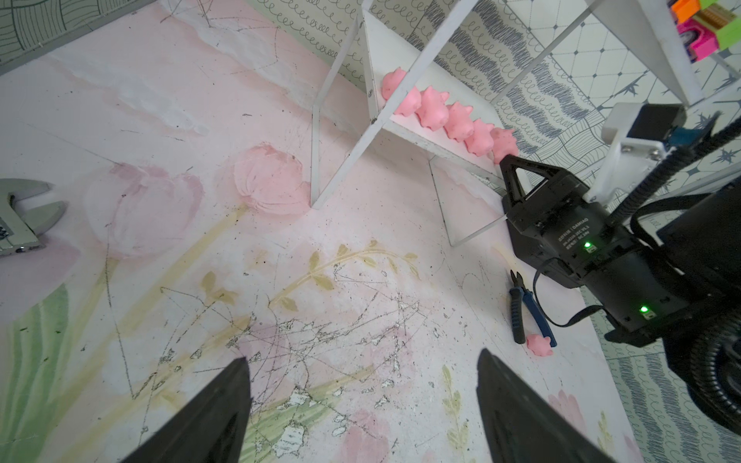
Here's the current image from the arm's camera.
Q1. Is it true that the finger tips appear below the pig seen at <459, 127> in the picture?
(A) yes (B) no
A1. (A)

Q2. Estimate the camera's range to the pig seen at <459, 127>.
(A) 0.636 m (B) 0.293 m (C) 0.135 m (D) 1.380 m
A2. (B)

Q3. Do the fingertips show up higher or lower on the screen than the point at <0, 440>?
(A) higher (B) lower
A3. (A)

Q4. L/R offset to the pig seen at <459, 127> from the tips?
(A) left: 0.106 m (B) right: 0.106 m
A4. (B)

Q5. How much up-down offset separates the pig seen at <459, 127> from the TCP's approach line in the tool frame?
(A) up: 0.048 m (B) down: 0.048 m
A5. (A)

